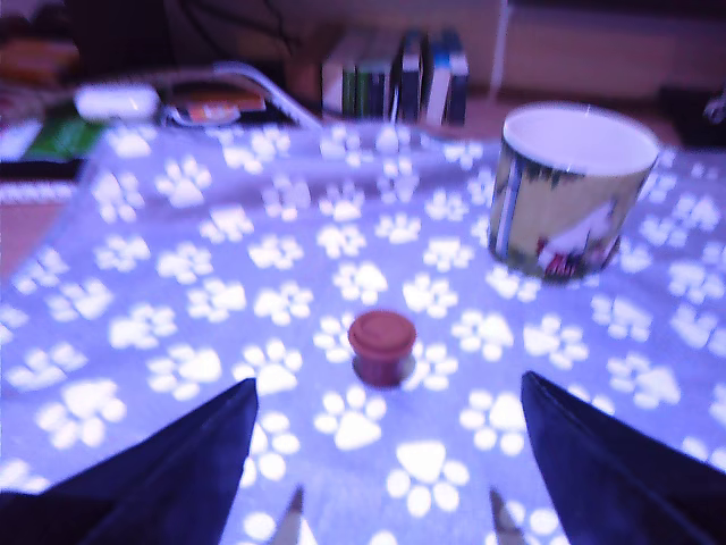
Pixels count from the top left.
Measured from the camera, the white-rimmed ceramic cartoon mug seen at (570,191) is 27 cm away.
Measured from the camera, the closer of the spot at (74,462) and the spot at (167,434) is the spot at (167,434).
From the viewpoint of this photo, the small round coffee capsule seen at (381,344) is 22 cm away.
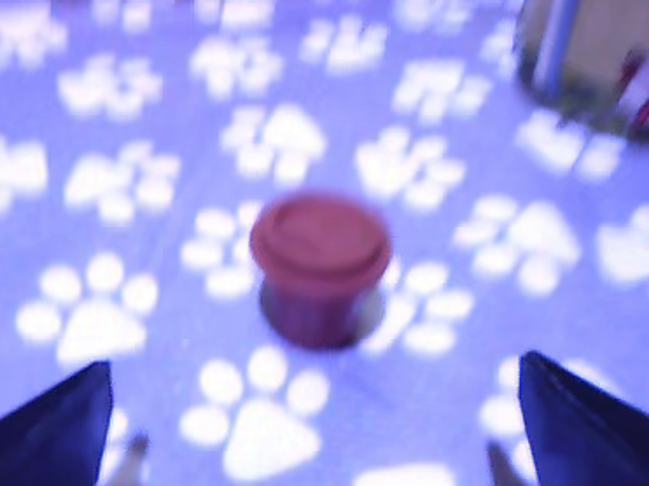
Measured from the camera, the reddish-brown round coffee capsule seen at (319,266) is 16 cm away.
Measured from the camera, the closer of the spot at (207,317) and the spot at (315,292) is the spot at (315,292).
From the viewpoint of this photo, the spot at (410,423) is 17 cm away.
